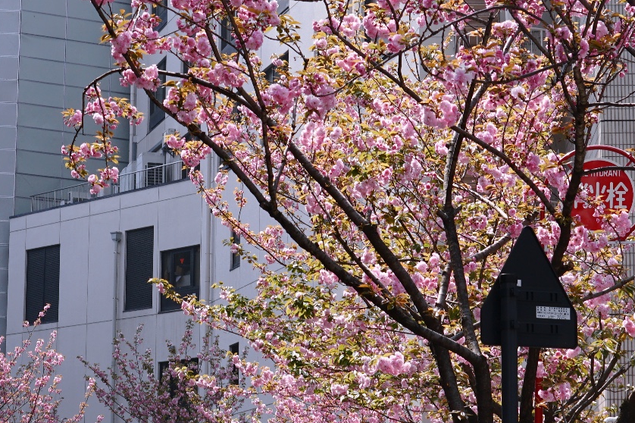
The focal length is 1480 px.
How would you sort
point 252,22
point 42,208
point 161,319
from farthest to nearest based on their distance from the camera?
point 42,208, point 161,319, point 252,22

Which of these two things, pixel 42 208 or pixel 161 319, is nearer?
pixel 161 319

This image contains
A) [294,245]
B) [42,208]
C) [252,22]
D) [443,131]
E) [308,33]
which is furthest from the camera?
[42,208]

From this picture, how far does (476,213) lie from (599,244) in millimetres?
4947

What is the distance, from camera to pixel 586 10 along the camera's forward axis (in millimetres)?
9698

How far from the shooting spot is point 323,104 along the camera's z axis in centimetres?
1008

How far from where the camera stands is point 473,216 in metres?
16.9

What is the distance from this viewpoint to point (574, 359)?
14.1 m

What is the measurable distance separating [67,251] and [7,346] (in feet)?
16.5

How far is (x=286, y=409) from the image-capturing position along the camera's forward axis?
2744cm

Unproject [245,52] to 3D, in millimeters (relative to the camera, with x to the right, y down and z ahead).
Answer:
(-459, -1023, 9541)

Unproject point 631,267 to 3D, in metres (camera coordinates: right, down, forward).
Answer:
(5.22, 0.93, 25.71)

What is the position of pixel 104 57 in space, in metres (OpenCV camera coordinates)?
(-9.43, -6.86, 65.35)

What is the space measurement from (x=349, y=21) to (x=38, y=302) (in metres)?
44.5

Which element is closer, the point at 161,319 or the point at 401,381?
the point at 401,381

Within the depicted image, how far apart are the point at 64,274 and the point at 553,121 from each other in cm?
4233

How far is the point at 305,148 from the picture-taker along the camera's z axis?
15.1 metres

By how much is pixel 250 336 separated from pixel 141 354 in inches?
1212

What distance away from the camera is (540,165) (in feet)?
40.0

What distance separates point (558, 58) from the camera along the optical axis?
10.2 m

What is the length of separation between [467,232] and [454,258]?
23.9 ft

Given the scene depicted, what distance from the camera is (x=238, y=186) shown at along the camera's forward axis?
3165 cm
